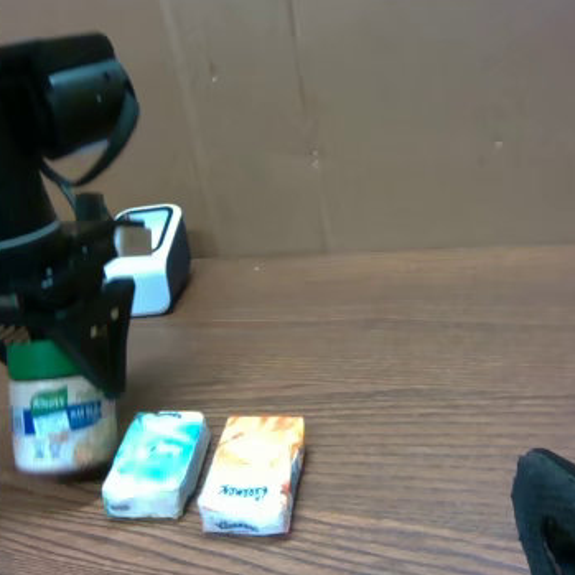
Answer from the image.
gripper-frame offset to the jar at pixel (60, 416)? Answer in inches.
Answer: Left by 5.0 inches, down by 5.7 inches, forward by 7.6 inches.
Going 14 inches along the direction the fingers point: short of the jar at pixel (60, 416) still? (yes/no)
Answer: No.
